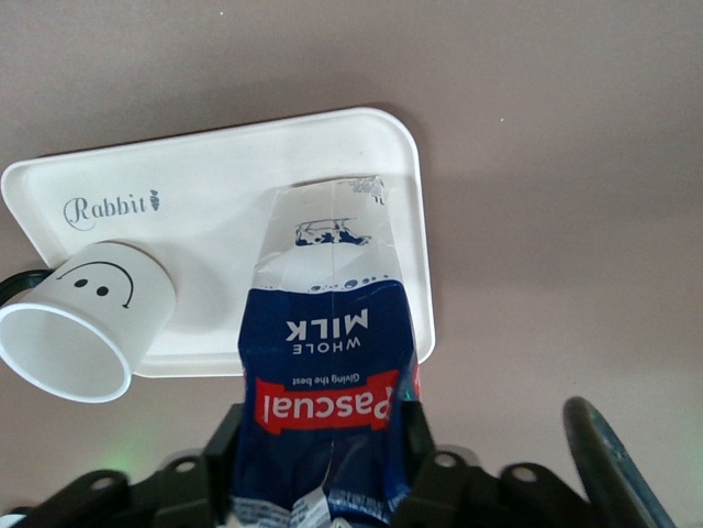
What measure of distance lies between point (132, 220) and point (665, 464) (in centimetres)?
53.9

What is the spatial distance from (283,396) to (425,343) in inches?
9.13

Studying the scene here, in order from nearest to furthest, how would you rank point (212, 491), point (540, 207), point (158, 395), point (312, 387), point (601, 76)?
point (212, 491) < point (312, 387) < point (601, 76) < point (540, 207) < point (158, 395)

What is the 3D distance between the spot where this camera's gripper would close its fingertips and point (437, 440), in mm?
314

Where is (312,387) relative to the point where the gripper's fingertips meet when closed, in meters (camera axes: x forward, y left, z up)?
(-0.027, 0.003, 0.021)

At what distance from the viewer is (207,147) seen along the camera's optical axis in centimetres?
27.9

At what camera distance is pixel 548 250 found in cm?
30.0

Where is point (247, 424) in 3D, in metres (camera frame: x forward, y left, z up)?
(0.131, 0.033, -0.049)

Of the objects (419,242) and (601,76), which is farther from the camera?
(419,242)

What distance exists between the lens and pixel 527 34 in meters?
0.228

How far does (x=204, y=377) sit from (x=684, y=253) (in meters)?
0.417

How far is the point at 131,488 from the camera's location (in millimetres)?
112

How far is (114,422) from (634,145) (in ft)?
1.847

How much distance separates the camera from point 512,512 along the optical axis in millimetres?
100

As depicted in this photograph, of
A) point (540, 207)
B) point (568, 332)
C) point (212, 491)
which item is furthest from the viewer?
point (568, 332)

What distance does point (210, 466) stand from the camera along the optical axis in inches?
4.61

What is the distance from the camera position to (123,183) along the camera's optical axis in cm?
29.8

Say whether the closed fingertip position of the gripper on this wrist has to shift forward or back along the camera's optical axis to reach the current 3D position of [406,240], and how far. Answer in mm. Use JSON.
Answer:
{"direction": "forward", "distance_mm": 138}

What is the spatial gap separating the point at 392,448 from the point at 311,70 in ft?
0.702

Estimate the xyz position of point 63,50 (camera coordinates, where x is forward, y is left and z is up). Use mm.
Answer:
(258, 178, 132)

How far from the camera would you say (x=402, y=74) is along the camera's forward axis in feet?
0.807

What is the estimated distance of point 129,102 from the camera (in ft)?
0.890

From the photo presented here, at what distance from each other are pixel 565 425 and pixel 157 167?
0.921 feet

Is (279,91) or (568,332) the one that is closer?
(279,91)

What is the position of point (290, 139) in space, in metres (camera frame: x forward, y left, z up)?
(0.269, 0.040, 0.080)

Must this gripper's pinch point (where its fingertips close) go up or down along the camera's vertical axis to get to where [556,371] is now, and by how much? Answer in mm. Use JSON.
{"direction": "down", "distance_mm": 31}

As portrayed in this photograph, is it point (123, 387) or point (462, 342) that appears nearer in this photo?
point (123, 387)
